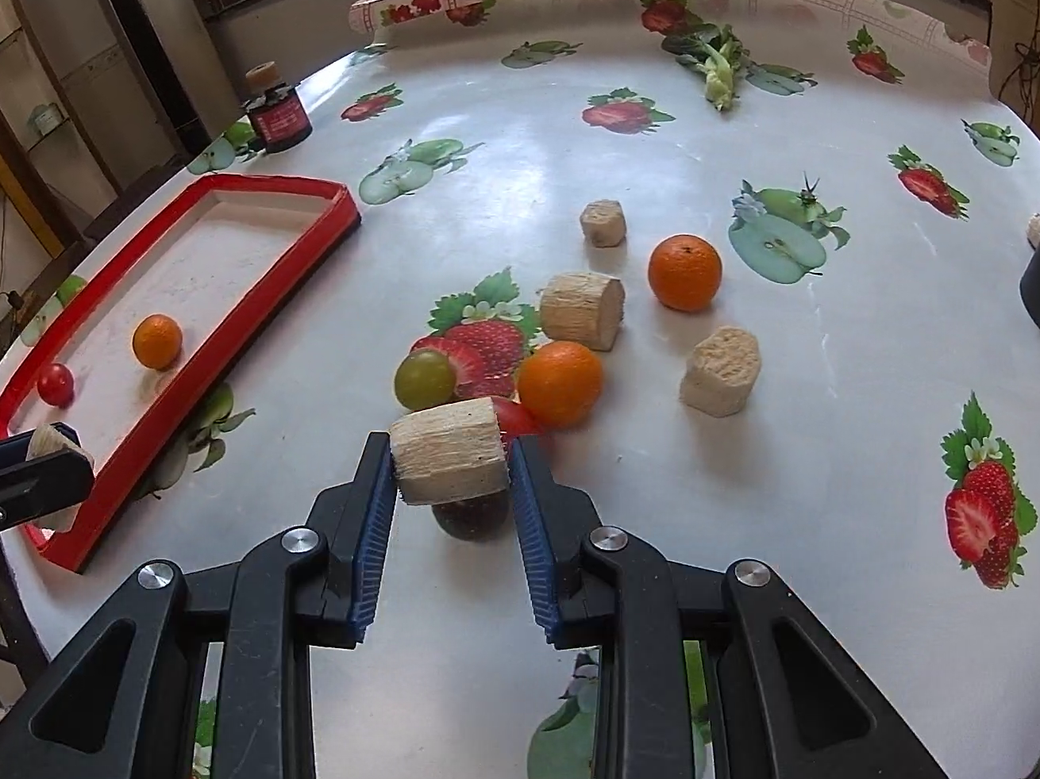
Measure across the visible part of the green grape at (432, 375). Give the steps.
True span: about 2.7 cm
Edge pixels: (394, 387), (455, 369)
Apparent span = sqrt((455 - 394)^2 + (387 - 369)^2) = 64 px
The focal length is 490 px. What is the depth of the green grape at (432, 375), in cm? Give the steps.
Distance from the camera = focal length * true span / apparent span = 490 * 2.7 / 64 = 20.7 cm
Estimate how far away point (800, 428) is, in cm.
16.0
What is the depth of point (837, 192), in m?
0.24
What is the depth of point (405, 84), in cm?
50.5
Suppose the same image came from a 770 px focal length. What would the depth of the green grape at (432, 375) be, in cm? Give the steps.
Distance from the camera = focal length * true span / apparent span = 770 * 2.7 / 64 = 32.5 cm
